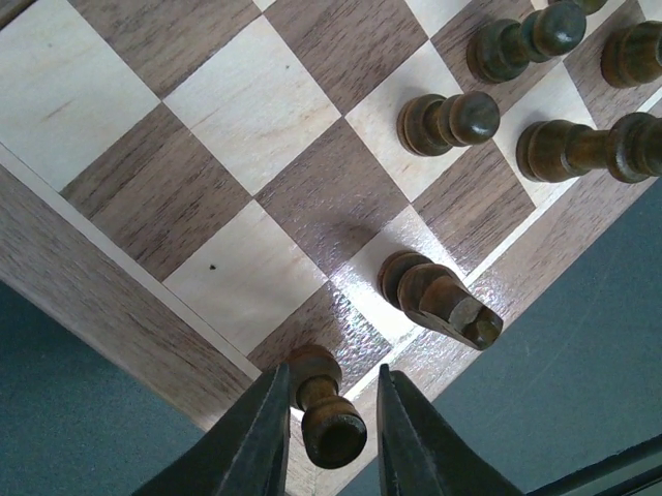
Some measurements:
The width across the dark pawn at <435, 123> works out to 11 mm.
